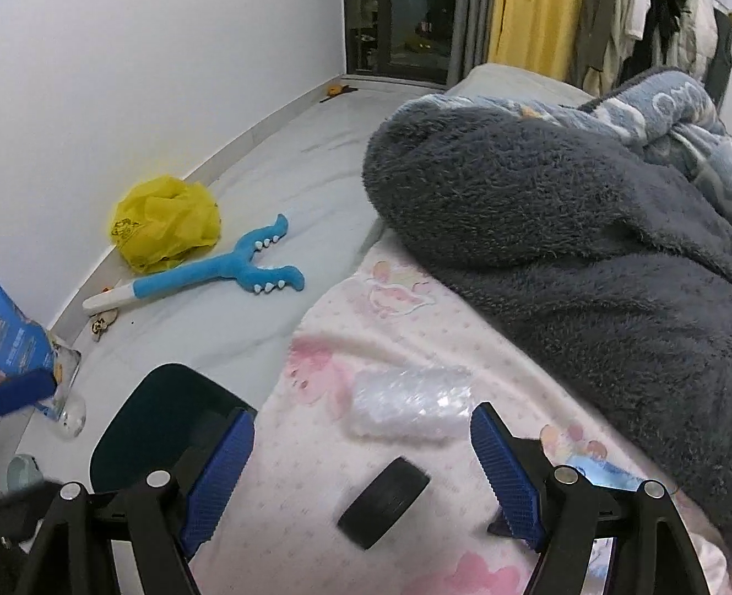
Given the surface at [292, 176] and the yellow plastic bag at [164, 226], return the one farther from the camera. the surface at [292, 176]
Given the surface at [183, 147] and the blue plush stick at [213, 276], return the one farther from the camera. the surface at [183, 147]
Given the grey fleece blanket at [583, 232] and the blue packet at [601, 476], return the one farther from the camera. the grey fleece blanket
Given the surface at [455, 496] and the pink sheet at [418, 579], return the one farther from the camera. the surface at [455, 496]
Given the black roll at [383, 501] and the surface at [352, 97], return the one farther from the camera. the surface at [352, 97]
Given the surface at [443, 279] and the surface at [159, 436], return the one farther from the camera. the surface at [159, 436]
